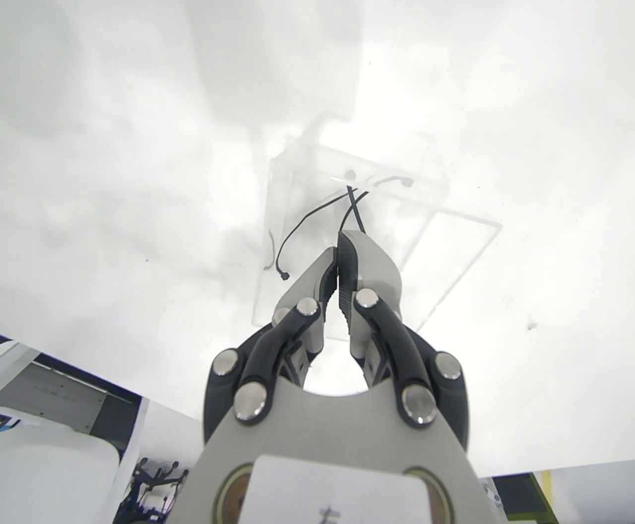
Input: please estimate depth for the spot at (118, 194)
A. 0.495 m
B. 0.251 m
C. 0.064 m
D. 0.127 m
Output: D
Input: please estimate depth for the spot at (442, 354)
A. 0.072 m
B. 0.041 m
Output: A
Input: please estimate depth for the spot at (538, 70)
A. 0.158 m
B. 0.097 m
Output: B
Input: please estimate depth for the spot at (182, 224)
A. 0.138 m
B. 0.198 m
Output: A
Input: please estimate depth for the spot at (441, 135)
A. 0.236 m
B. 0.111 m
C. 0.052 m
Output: B
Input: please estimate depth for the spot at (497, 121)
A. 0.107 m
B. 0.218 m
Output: A
